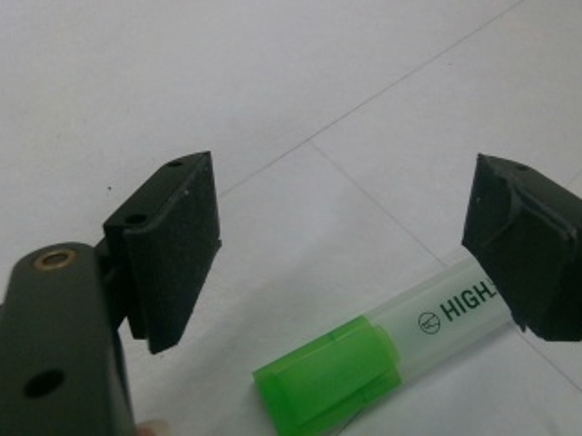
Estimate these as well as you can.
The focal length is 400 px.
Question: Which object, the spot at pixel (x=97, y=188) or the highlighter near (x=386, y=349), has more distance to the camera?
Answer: the spot at pixel (x=97, y=188)

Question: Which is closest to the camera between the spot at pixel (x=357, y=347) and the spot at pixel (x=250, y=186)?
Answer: the spot at pixel (x=357, y=347)

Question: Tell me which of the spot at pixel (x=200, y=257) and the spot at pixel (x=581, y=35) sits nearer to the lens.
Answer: the spot at pixel (x=200, y=257)

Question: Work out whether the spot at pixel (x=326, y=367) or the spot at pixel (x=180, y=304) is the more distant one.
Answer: the spot at pixel (x=326, y=367)

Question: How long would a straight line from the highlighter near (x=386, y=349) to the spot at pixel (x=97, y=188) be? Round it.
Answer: 5 inches

